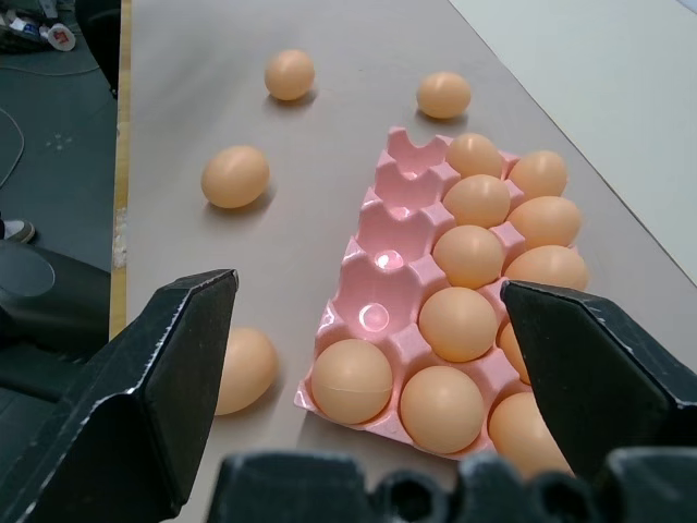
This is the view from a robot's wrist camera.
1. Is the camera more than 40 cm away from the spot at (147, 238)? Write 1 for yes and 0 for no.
0
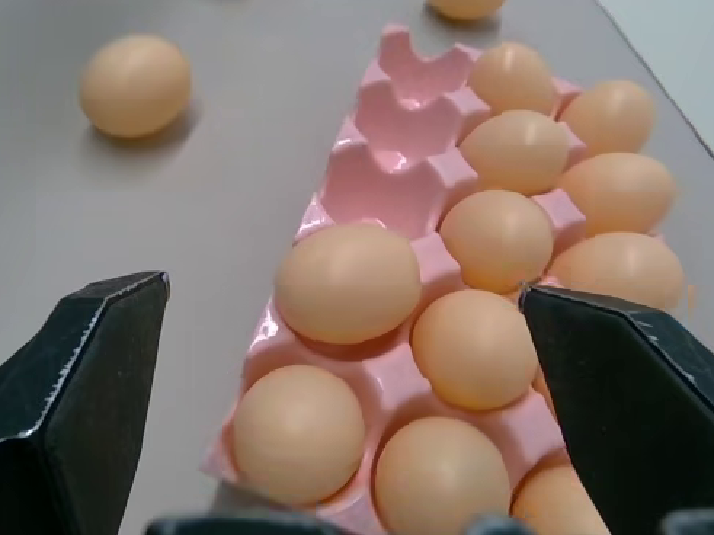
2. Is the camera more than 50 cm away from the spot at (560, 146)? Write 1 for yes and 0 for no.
0
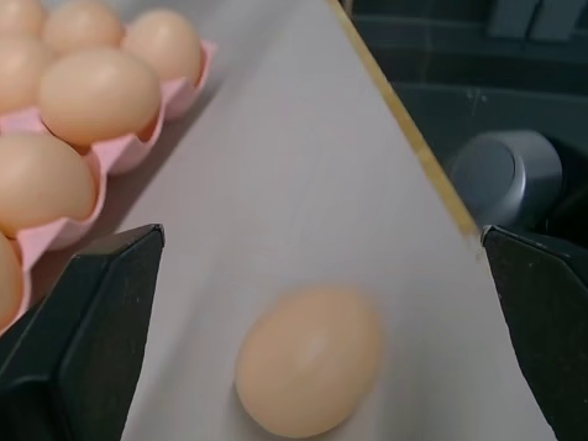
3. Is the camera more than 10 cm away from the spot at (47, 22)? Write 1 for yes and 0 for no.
1
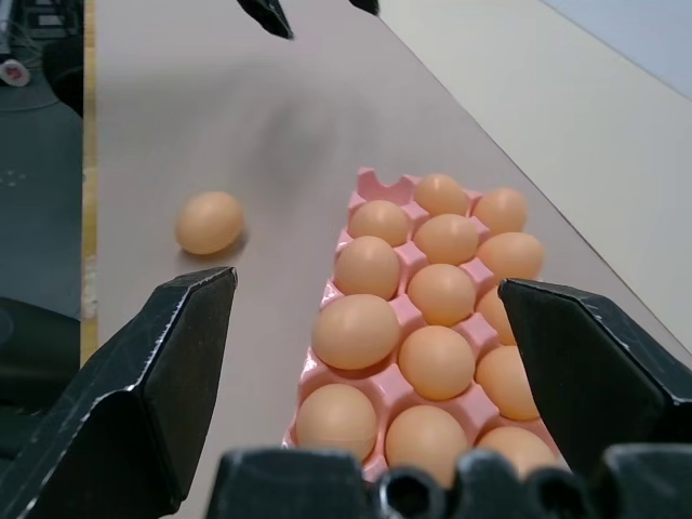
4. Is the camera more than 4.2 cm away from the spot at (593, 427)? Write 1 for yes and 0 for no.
1
